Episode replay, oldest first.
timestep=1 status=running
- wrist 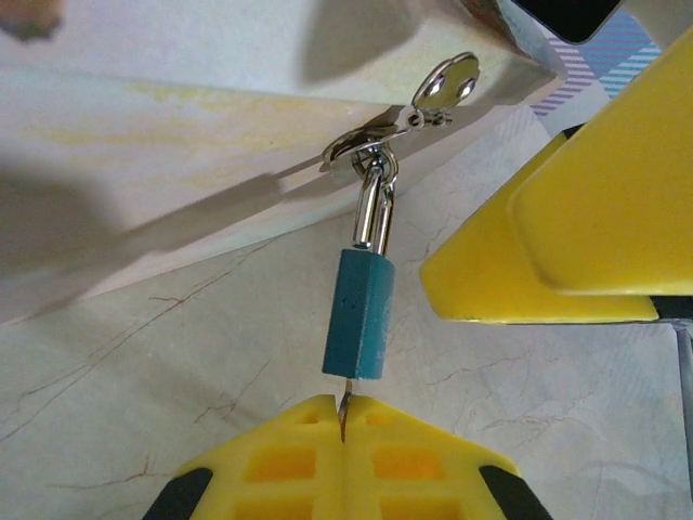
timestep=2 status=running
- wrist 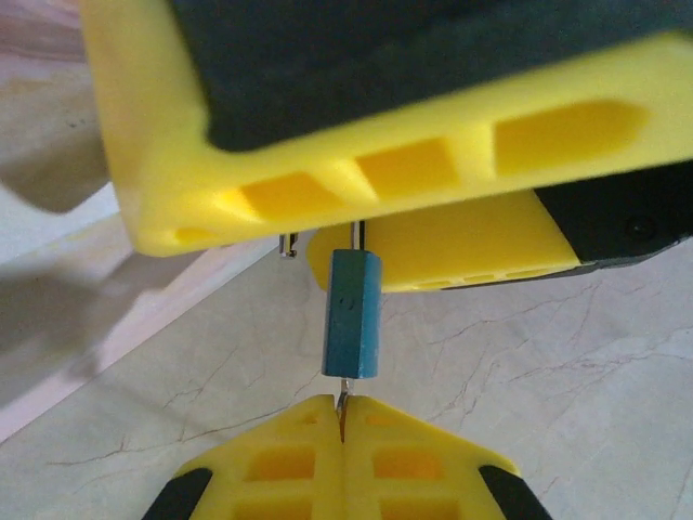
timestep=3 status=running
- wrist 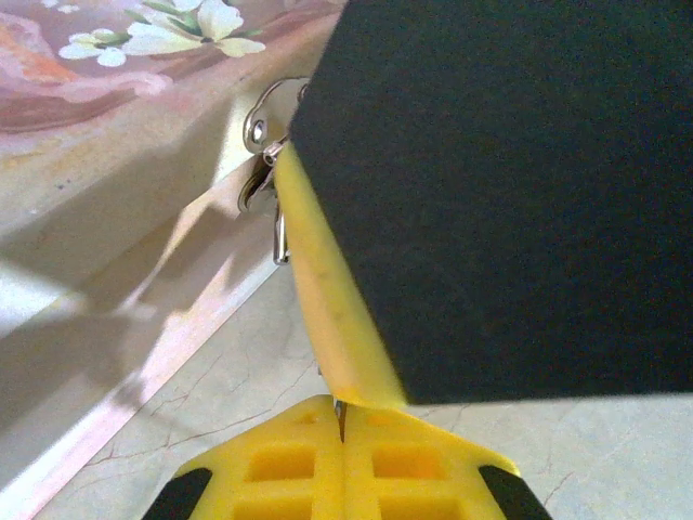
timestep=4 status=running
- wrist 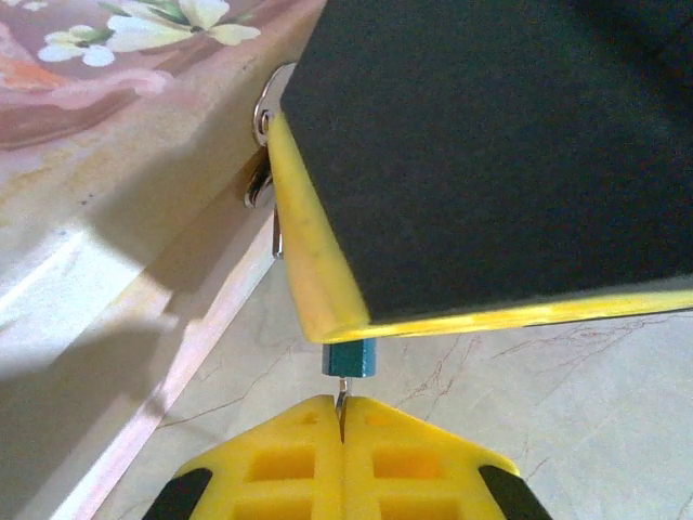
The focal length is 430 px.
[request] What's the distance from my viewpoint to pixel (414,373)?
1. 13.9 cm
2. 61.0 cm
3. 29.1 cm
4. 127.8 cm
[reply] 1. 13.9 cm
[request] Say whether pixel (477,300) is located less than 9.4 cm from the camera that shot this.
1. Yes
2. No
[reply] 1. Yes
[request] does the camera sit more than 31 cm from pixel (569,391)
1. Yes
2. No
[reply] 2. No
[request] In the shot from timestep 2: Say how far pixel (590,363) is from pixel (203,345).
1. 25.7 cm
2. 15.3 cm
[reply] 2. 15.3 cm
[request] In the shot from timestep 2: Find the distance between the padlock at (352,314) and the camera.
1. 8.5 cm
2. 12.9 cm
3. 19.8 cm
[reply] 1. 8.5 cm
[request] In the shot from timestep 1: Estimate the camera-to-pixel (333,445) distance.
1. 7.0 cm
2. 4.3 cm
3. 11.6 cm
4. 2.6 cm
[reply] 1. 7.0 cm
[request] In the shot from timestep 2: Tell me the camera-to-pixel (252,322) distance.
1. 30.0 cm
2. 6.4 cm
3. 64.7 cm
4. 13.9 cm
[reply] 4. 13.9 cm
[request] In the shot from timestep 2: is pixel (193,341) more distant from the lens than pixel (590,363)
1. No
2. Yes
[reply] 1. No
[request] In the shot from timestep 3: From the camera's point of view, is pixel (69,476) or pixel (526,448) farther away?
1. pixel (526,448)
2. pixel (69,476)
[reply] 1. pixel (526,448)
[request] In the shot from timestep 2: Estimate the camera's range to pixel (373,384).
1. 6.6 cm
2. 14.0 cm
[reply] 2. 14.0 cm
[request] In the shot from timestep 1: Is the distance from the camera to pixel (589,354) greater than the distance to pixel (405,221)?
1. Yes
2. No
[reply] 1. Yes
